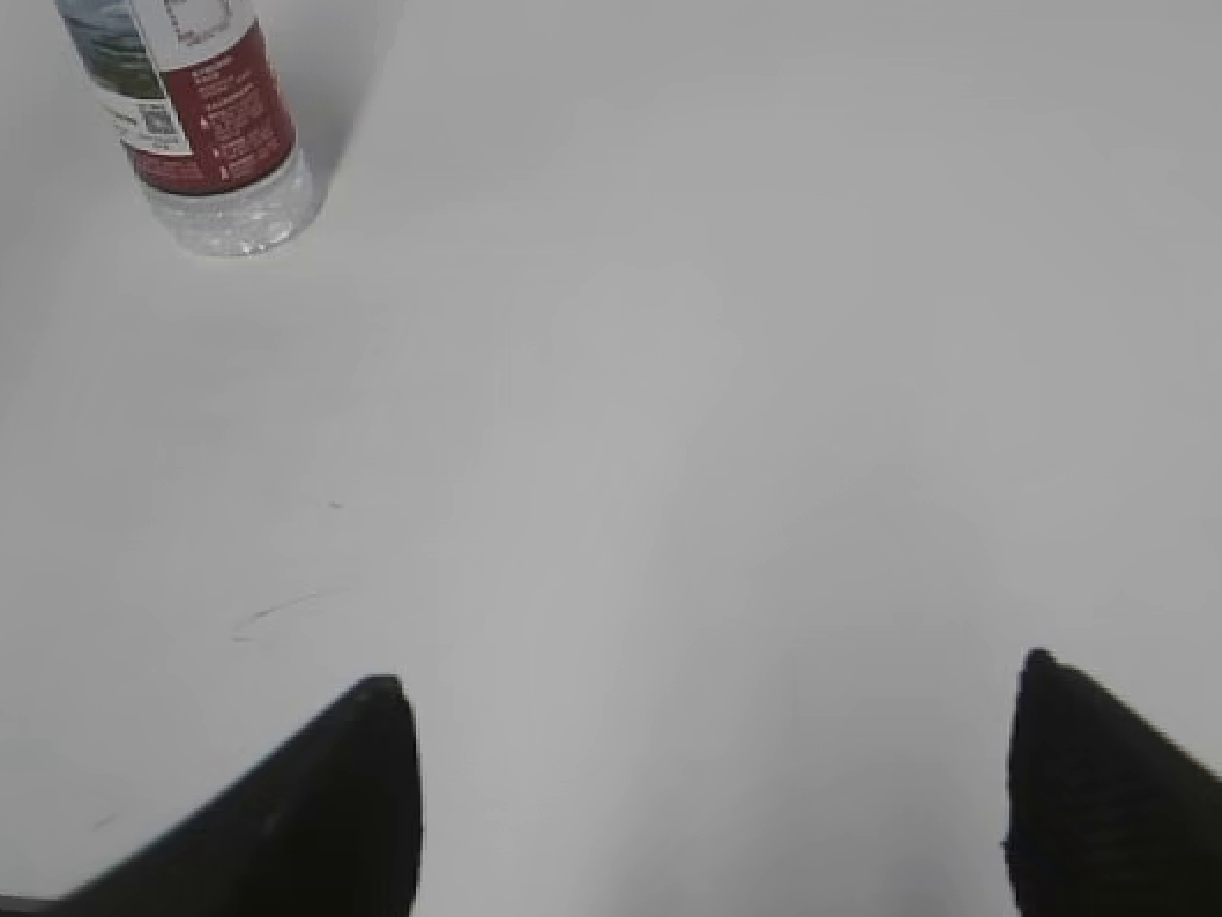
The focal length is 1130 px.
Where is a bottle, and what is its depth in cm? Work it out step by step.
Position in the image: (204, 116)
Opposite edges: (120, 144), (275, 76)
Apparent span = √((275 − 120)² + (144 − 76)²) = 169 px
True span ≈ 6.1 cm
Depth = focal length × true span ÷ apparent span = 1130 × 6.1 ÷ 169 = 40.8 cm
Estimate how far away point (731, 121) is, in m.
0.536
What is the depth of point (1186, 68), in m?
0.575
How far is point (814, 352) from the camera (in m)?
0.457
